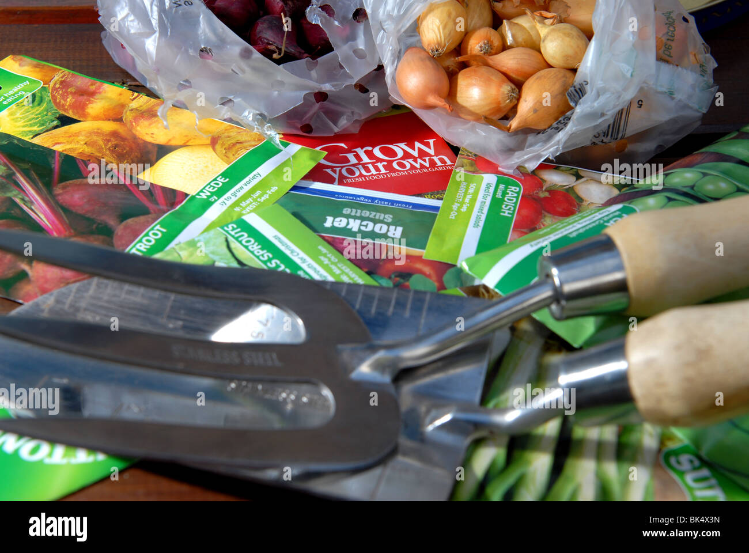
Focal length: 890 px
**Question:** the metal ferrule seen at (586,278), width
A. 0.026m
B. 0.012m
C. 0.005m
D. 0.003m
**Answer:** A. 0.026m

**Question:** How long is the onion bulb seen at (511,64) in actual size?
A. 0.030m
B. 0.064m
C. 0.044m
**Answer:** C. 0.044m

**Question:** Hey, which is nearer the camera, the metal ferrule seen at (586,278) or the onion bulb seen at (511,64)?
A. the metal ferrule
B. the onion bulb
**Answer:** A. the metal ferrule

